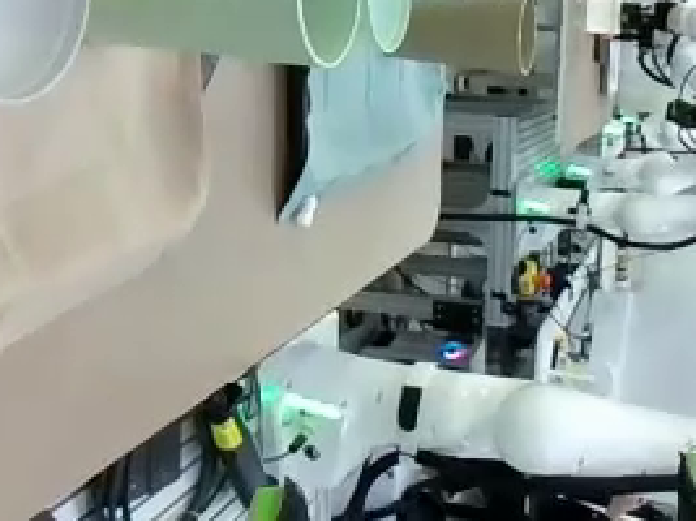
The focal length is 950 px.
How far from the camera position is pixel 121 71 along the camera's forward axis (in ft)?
2.16

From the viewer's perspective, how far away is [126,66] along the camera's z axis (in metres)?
0.66

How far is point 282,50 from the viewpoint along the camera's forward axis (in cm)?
56.4

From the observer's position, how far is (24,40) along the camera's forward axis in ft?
1.66

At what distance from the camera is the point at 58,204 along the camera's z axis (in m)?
0.63

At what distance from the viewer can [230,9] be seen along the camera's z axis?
549 millimetres
